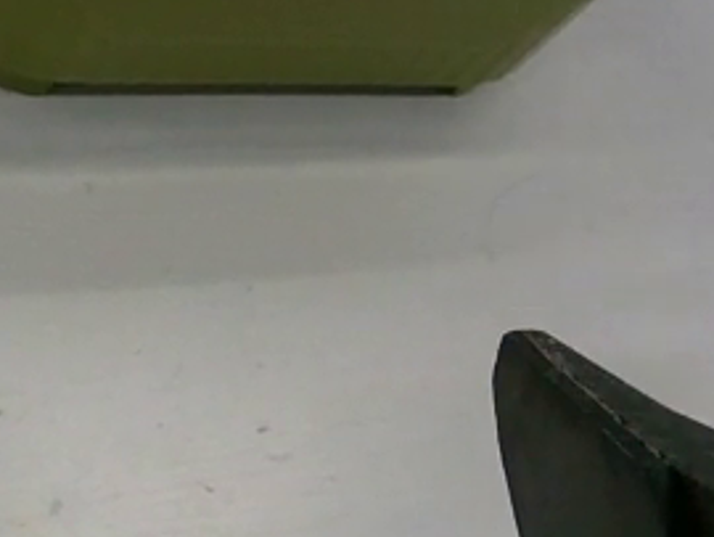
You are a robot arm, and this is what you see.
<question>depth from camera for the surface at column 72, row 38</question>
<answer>About 43.8 centimetres.</answer>
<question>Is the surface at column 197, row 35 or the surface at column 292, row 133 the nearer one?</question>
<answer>The surface at column 197, row 35.</answer>
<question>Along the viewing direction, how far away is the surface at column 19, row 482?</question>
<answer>About 41.1 centimetres.</answer>
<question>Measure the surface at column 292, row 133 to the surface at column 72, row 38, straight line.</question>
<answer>About 14.3 centimetres.</answer>
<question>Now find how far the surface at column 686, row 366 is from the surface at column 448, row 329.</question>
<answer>About 14.9 centimetres.</answer>
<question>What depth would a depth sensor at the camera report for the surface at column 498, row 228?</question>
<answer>About 58.1 centimetres.</answer>
